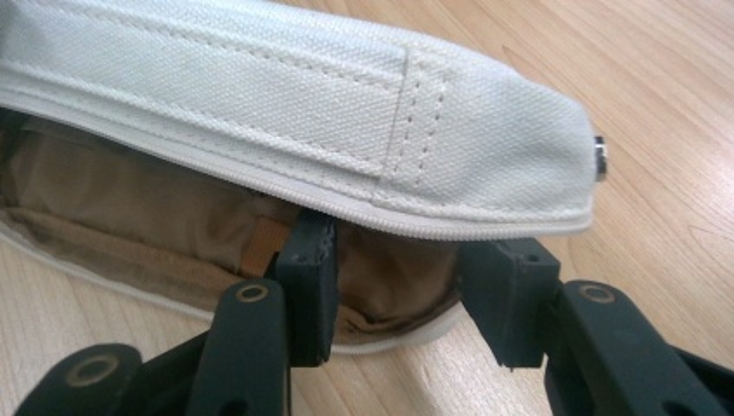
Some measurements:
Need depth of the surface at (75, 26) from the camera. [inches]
3.8in

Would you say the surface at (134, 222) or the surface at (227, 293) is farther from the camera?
the surface at (134, 222)

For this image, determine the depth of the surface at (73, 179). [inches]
5.9in

